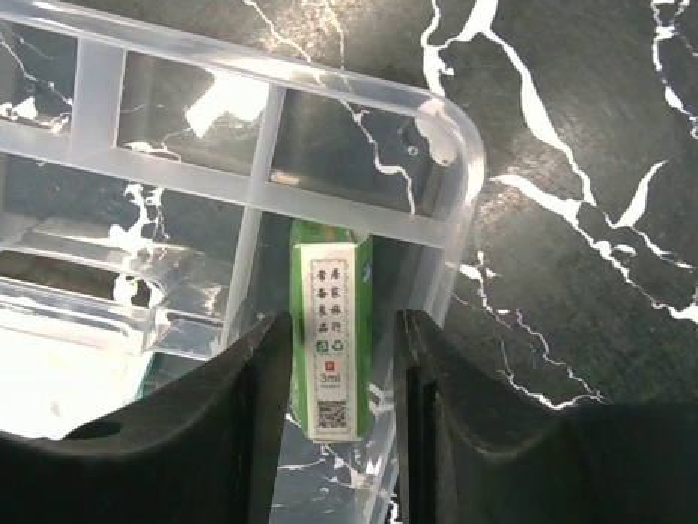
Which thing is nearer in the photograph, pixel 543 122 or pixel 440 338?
pixel 440 338

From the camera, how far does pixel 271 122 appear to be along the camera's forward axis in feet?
0.561

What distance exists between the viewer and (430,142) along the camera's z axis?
172mm

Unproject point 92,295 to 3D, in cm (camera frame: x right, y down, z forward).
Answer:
(-7.3, 1.0, 17.2)

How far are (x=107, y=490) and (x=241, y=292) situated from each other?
14.2 centimetres

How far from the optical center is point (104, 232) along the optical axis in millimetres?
182

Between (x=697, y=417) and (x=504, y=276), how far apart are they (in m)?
0.154

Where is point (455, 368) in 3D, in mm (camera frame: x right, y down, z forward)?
(18, 18, 100)

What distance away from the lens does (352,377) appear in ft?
0.516

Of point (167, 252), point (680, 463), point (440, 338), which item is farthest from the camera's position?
point (167, 252)

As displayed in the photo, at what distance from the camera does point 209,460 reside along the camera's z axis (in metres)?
0.066

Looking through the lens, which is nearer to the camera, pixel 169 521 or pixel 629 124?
pixel 169 521

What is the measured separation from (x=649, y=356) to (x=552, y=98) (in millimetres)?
92

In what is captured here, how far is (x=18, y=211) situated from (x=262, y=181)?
0.074 meters

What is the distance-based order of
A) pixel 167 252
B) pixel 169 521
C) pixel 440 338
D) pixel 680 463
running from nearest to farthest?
pixel 680 463 → pixel 169 521 → pixel 440 338 → pixel 167 252

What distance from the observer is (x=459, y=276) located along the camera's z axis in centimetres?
18.4

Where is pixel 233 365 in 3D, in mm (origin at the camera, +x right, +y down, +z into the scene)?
(-20, 18, 103)

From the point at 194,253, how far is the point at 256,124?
4.4 cm

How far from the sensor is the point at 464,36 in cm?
16.3

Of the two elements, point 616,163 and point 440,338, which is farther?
point 616,163

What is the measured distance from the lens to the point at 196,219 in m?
0.180

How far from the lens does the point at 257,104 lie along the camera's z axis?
16.9 centimetres

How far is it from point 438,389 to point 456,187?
9.7cm
